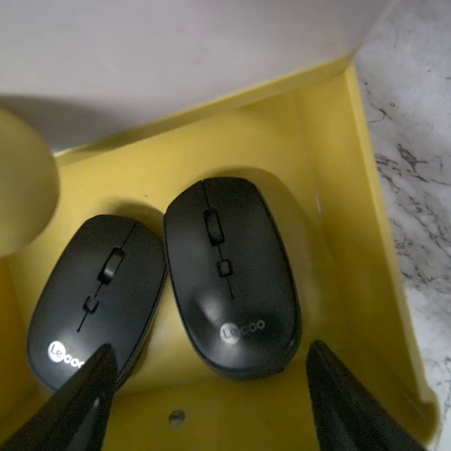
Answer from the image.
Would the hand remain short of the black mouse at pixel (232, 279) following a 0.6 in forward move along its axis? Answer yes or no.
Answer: Yes.
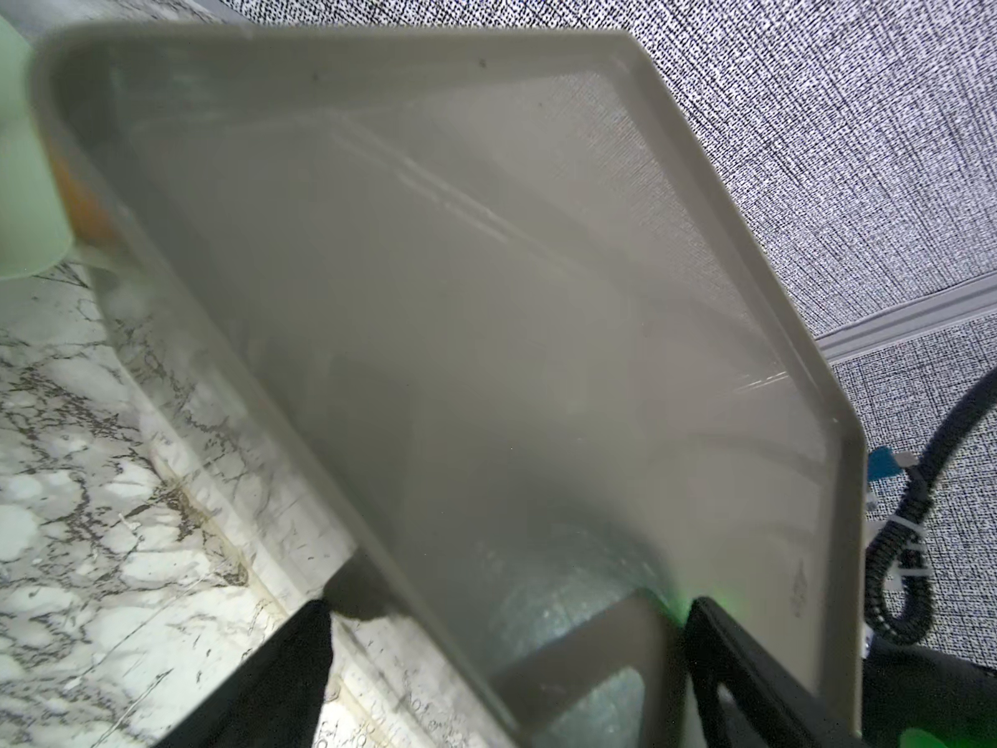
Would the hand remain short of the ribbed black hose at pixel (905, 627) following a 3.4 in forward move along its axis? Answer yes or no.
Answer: No.
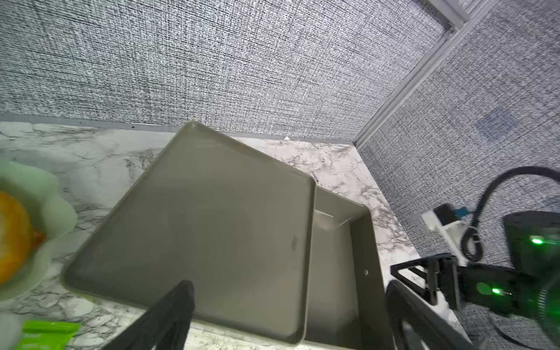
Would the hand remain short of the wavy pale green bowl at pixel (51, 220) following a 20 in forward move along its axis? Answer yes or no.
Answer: No.
